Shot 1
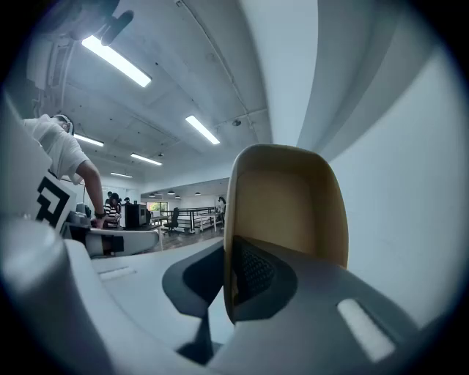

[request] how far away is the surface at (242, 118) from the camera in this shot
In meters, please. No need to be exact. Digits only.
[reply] 2.3
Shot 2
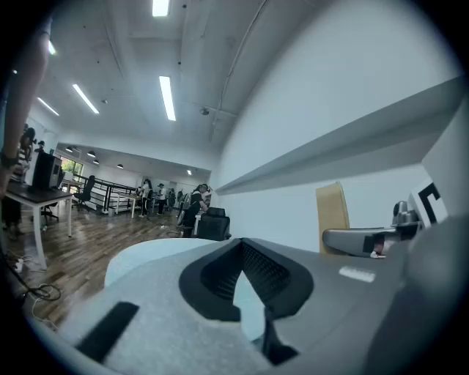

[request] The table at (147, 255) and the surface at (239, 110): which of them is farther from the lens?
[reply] surface at (239, 110)
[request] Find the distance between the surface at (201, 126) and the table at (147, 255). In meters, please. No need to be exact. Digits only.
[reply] 3.1
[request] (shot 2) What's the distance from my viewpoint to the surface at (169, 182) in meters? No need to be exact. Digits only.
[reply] 4.6
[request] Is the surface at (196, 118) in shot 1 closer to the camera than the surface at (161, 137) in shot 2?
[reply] yes
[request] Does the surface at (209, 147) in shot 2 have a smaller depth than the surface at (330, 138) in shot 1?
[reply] no
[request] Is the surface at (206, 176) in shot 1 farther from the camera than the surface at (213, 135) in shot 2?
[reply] yes
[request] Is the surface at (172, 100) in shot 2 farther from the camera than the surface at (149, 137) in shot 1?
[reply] no
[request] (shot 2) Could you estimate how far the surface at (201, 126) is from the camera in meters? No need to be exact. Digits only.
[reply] 2.7
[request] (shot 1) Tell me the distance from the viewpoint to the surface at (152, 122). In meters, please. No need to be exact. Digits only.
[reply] 2.2
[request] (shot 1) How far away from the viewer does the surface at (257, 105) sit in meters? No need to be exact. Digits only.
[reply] 1.9
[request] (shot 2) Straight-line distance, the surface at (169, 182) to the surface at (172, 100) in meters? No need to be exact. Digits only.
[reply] 3.8
